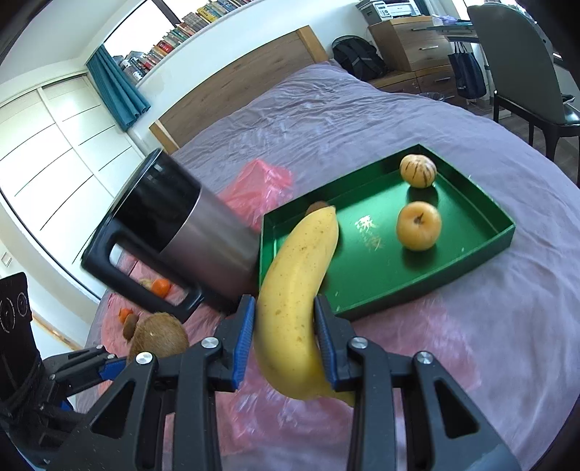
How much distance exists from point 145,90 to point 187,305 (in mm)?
2028

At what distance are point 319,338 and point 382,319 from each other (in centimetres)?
12.1

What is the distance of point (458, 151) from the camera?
0.846 ft

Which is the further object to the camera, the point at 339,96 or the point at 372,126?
the point at 339,96

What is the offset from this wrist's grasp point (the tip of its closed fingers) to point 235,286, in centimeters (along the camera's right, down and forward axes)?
(-6.7, 2.3, 16.5)

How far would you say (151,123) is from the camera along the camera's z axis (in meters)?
1.500

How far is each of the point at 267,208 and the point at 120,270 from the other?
0.865ft

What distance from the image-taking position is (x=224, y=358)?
2.84 inches

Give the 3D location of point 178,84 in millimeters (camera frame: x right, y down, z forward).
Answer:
(-844, -1271, 1312)

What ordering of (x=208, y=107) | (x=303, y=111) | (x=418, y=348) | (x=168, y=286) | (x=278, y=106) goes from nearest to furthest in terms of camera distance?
(x=418, y=348) → (x=168, y=286) → (x=303, y=111) → (x=278, y=106) → (x=208, y=107)

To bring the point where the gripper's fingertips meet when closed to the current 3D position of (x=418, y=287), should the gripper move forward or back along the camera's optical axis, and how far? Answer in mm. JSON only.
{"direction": "forward", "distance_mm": 40}

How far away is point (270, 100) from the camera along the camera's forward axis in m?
1.117

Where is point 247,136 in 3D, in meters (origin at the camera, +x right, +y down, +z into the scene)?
(-0.170, -0.498, 0.958)

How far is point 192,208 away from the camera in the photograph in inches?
9.25

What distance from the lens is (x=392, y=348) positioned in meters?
0.158

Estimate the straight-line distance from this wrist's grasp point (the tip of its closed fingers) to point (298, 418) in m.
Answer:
0.125

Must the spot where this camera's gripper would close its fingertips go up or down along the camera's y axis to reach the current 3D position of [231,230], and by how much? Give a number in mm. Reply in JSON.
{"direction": "up", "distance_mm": 52}

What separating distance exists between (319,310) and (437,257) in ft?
0.579

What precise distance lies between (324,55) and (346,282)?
1.711m

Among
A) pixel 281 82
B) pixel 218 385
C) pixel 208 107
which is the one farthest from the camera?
pixel 208 107

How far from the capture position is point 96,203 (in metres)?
1.086

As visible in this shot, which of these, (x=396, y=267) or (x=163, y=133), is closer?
(x=396, y=267)

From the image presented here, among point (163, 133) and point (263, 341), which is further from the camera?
point (163, 133)

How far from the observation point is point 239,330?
86mm

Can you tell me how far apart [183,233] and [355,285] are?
19.9cm

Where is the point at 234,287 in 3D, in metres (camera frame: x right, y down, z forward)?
(-0.066, 0.061, 0.294)

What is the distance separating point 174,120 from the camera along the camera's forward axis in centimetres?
149.4
